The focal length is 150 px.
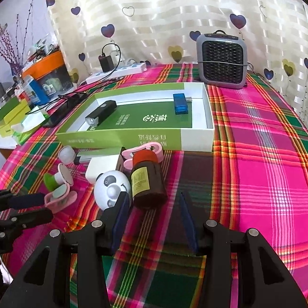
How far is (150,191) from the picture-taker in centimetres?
11.5

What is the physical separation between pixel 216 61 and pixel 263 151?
0.723ft

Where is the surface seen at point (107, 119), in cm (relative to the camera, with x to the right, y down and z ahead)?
(-8.8, -6.5, 26.1)

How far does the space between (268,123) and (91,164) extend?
28.0 centimetres

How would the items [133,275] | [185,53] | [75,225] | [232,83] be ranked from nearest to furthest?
[133,275], [75,225], [232,83], [185,53]

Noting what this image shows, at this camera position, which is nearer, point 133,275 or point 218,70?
point 133,275

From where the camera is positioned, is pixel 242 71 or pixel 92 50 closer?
pixel 242 71

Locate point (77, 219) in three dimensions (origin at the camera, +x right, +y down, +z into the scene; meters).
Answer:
(-0.085, 0.073, 0.135)

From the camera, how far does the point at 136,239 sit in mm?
115

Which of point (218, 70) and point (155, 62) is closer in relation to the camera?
point (218, 70)

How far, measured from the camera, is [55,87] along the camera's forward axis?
509mm

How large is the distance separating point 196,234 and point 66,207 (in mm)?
154

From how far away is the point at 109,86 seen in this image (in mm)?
422

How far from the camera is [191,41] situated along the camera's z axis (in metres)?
0.41

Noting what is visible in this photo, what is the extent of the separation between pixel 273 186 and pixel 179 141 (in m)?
0.12

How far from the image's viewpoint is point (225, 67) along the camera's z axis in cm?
25.0

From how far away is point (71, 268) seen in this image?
3.75 inches

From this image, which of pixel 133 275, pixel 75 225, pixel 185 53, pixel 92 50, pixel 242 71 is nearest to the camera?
pixel 133 275

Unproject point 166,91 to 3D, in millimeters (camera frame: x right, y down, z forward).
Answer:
(25, -122, 264)

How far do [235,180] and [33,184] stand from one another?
0.30m

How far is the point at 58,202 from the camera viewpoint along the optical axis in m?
0.14

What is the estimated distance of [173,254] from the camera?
10.1 cm

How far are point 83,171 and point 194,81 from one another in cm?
32.1
